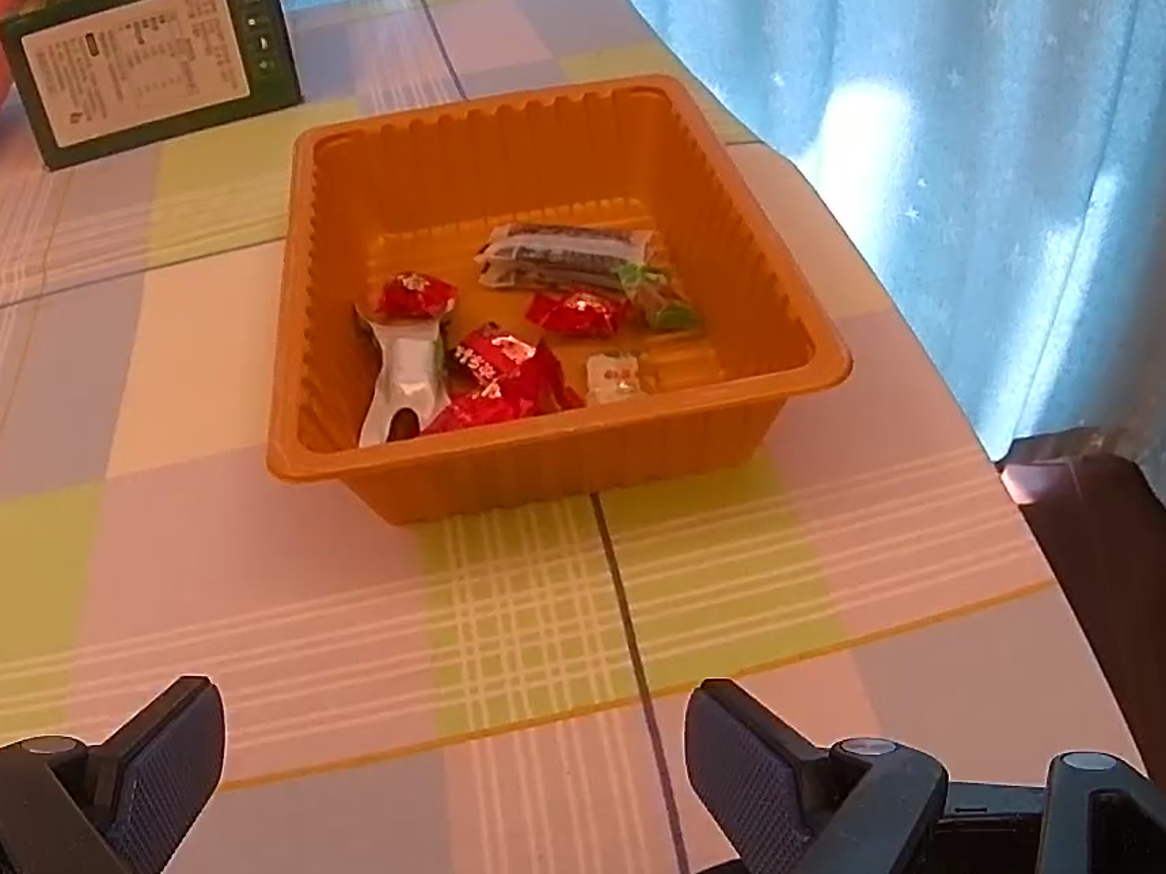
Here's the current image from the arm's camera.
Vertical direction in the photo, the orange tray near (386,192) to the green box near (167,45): up.
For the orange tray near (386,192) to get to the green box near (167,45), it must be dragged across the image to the left.
